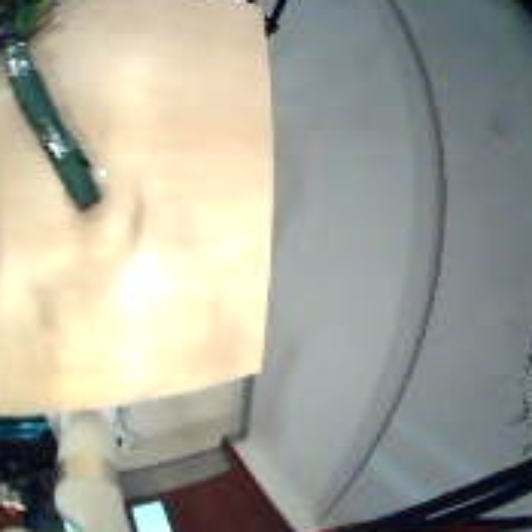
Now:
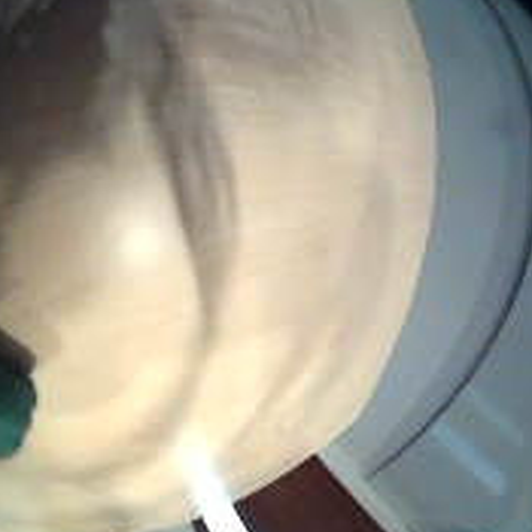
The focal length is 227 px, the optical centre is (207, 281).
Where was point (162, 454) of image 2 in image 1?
[117, 261]
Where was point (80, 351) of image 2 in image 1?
[114, 203]
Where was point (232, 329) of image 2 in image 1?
[150, 213]
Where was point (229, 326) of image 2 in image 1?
[149, 212]
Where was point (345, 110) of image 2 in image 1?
[191, 166]
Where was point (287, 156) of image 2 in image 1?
[169, 175]
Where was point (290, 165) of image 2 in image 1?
[169, 178]
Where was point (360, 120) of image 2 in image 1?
[198, 168]
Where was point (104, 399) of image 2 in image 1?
[112, 220]
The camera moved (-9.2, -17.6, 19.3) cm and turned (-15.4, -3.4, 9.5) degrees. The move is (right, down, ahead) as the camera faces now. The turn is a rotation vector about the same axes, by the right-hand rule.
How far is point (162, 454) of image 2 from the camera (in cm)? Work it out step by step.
In image 1: (117, 261)
Lens distortion: too large to triangulate
Estimated depth ≈ 9.8 cm
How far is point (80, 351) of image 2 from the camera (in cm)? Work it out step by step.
In image 1: (114, 203)
Lens distortion: too large to triangulate
Estimated depth ≈ 6.0 cm
